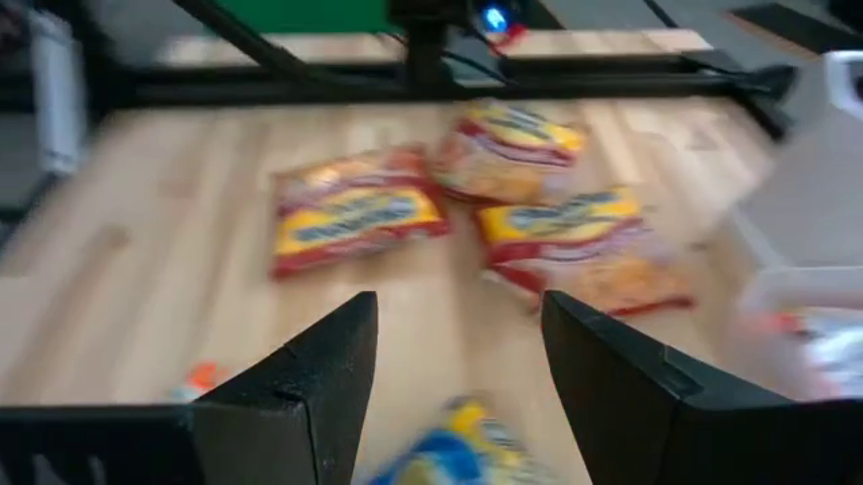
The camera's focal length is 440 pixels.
In my own camera frame, to point at the blue-and-yellow packet seen at x=452, y=449 I have to go down.
